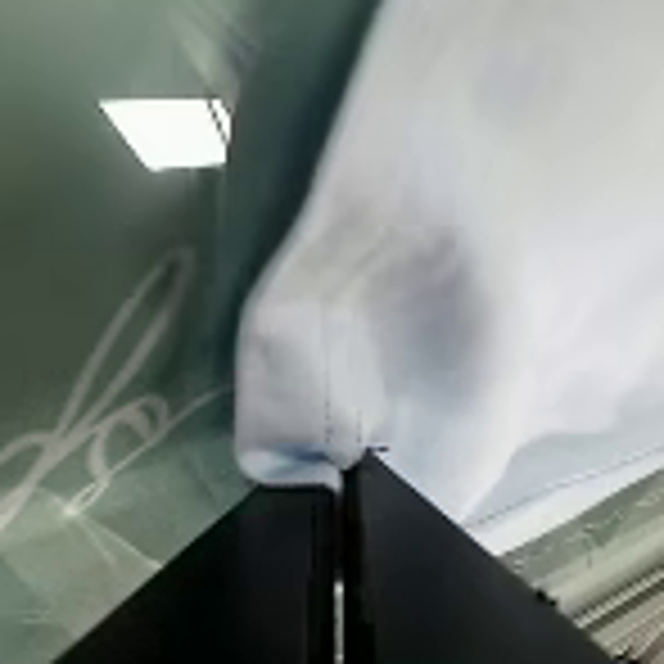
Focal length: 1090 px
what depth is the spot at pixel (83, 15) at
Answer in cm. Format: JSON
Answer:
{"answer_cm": 9.8}
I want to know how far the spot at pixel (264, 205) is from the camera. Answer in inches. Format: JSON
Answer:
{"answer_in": 5.1}
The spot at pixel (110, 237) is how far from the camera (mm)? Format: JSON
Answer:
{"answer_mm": 119}
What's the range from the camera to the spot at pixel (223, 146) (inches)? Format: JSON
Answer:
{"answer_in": 4.7}
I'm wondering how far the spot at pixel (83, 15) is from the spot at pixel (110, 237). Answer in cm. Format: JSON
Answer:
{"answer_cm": 2.8}
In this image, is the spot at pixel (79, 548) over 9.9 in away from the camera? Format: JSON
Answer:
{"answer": false}
